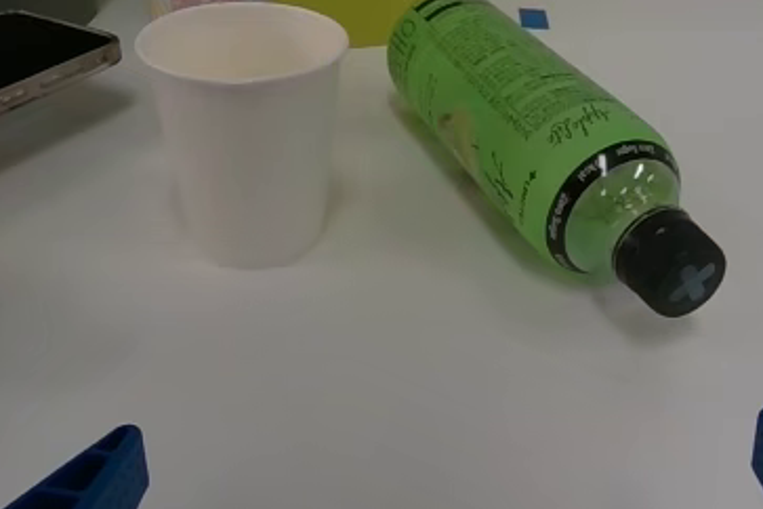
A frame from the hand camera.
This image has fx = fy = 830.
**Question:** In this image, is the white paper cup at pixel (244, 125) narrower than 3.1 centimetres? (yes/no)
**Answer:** no

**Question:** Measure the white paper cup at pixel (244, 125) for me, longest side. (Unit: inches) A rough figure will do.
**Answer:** Estimated 4 inches.

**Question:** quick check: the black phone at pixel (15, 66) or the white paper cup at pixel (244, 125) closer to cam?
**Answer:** Should be the white paper cup.

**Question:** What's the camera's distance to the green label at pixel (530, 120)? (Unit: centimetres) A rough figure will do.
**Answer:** Roughly 31 centimetres.

